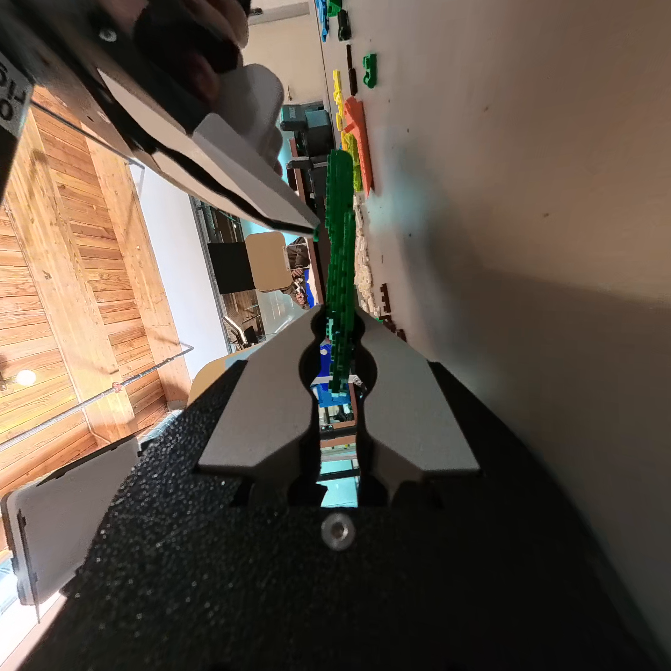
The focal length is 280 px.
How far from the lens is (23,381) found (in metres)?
2.22

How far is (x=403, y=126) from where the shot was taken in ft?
0.41

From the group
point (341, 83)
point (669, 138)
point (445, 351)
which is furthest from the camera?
point (341, 83)

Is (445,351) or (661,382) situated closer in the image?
(661,382)

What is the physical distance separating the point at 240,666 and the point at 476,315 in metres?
0.09

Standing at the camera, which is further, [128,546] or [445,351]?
[445,351]

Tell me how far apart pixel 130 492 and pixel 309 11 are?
16.840ft

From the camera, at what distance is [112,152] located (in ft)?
11.43

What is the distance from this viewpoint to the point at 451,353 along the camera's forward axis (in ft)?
0.37

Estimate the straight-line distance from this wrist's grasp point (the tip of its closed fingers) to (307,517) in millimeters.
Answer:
112

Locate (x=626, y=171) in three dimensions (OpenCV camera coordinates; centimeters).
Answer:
(4.1, -2.3, 3.9)

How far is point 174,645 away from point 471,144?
0.12 meters

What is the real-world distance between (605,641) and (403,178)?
15.5 cm

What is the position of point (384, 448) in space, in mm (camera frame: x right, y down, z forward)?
(12, 27, 68)

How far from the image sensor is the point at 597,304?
4.7 cm

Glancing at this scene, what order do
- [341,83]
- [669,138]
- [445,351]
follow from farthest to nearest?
[341,83] → [445,351] → [669,138]

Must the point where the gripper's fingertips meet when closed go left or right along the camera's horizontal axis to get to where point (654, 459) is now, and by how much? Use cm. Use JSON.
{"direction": "right", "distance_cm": 4.7}

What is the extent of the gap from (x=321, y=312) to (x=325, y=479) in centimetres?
213.1

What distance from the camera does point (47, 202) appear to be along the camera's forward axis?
8.156 feet

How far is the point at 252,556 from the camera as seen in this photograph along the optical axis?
0.152 ft

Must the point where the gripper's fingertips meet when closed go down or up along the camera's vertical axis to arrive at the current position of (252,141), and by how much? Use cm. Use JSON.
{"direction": "up", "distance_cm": 7.7}

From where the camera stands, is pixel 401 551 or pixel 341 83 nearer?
pixel 401 551

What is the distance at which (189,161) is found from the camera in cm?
15.1

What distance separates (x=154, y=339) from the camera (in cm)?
396.3

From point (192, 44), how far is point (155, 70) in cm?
2.8

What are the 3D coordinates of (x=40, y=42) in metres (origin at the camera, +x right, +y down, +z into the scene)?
(-0.115, -0.115, 0.110)

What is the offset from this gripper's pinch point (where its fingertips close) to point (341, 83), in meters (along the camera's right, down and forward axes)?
(0.006, -0.255, 0.150)
